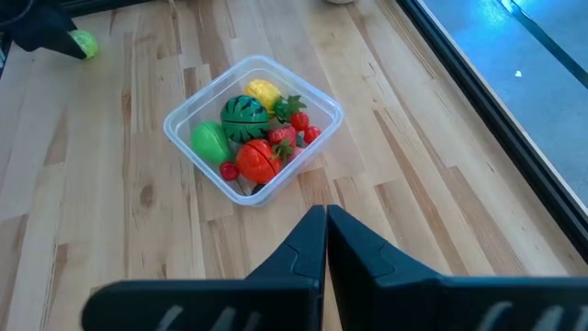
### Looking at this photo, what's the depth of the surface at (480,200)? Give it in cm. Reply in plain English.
In camera coordinates, the surface at (480,200) has a depth of 36.8 centimetres.

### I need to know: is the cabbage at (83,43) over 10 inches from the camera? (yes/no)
yes

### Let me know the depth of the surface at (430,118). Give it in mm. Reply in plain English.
The distance between the lens and the surface at (430,118) is 427 millimetres.

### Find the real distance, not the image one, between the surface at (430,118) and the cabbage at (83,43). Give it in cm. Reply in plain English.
As the crow flies, the surface at (430,118) to the cabbage at (83,43) is 56.3 centimetres.

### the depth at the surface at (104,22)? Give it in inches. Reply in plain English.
The camera sees the surface at (104,22) at a depth of 22.1 inches.

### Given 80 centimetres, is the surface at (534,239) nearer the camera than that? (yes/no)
yes

